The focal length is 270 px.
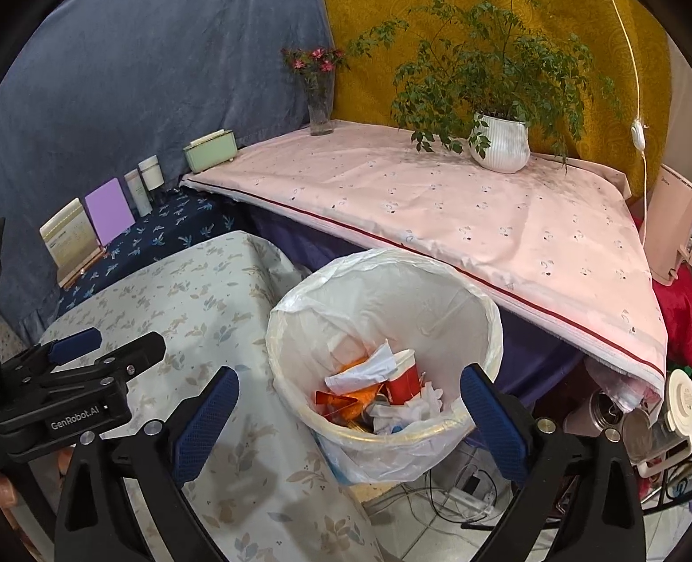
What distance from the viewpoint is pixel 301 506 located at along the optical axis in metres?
0.16

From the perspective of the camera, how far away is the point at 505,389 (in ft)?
1.86

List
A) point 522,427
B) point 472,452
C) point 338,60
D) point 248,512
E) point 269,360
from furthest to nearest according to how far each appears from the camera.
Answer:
point 338,60 → point 472,452 → point 269,360 → point 248,512 → point 522,427

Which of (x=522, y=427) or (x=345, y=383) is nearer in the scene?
(x=522, y=427)

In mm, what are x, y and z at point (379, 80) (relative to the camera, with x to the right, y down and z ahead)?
(128, -783, 860)

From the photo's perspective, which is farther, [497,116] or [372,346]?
[497,116]

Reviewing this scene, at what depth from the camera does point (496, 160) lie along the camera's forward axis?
52.6cm

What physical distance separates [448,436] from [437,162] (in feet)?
2.01

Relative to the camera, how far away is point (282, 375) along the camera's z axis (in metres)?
0.25

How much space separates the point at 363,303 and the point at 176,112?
1034 millimetres

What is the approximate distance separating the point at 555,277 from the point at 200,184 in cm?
95.4

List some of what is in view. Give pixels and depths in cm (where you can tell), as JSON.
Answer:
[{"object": "white-lined trash bin", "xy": [392, 283], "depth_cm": 38.9}, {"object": "purple card", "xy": [108, 212]}, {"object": "pink-cloth table", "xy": [481, 216], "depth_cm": 39.5}, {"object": "green box", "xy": [211, 150], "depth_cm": 81.7}, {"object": "potted plant", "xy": [499, 145], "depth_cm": 49.8}, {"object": "flower vase", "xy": [319, 105], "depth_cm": 97.4}]

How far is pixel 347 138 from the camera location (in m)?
0.91

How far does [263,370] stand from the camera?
10.34 inches

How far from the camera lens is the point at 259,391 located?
24.3 centimetres

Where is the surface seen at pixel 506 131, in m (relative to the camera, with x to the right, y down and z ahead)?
(0.357, -0.342, 0.474)

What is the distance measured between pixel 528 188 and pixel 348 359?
1.691ft

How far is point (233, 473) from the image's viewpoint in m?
0.18
